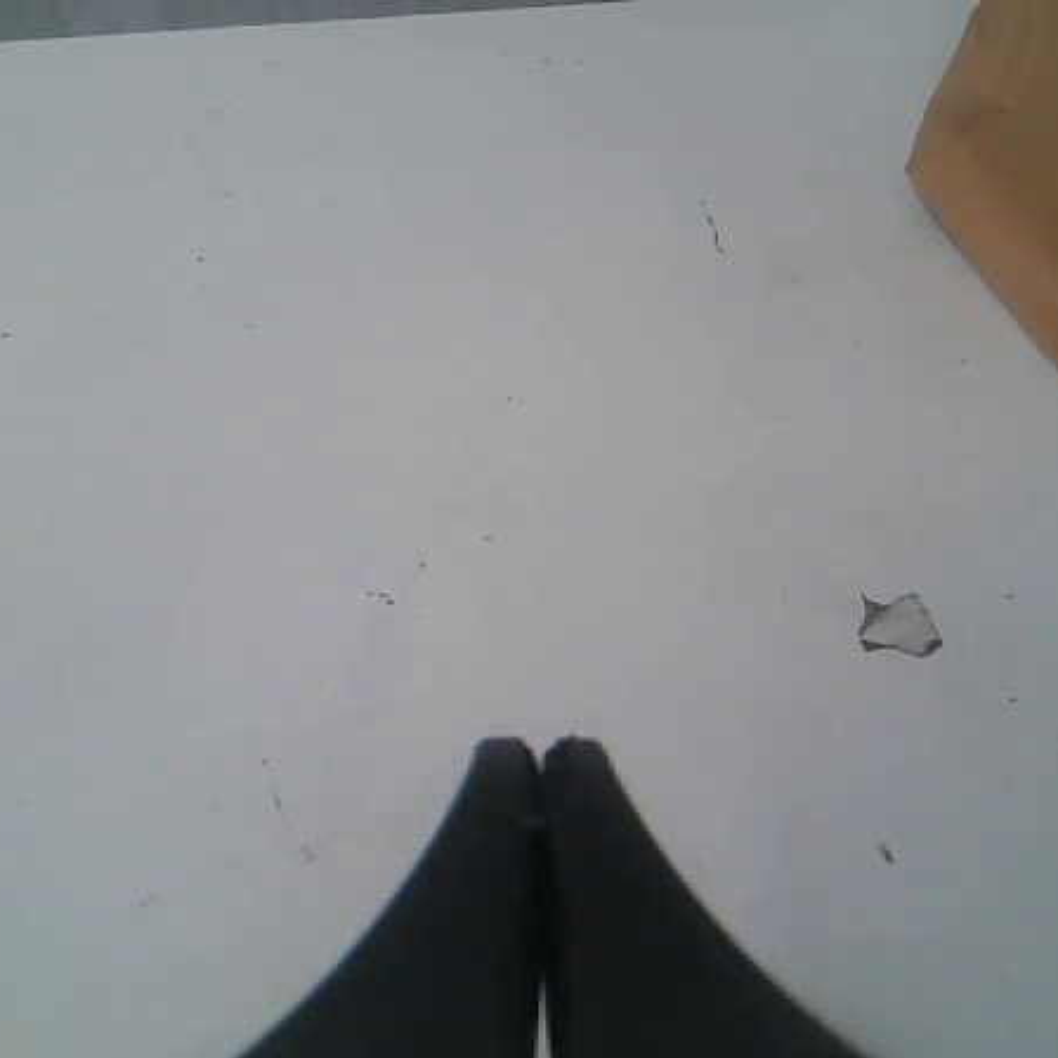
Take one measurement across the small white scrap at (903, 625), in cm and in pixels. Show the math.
True span ≈ 1.8 cm
Opposite edges: (860, 625), (934, 625)
Span in the image = 934 - 860 = 74 px
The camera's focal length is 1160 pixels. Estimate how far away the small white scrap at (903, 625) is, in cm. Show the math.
Distance = focal length · true span / span in the image = 1160 · 1.8 / 74 = 28.2 cm
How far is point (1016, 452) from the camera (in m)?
0.338
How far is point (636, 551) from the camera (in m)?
0.313
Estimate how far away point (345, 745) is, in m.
0.267
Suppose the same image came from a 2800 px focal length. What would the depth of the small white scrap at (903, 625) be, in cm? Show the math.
Distance = focal length · true span / span in the image = 2800 · 1.8 / 74 = 68.1 cm
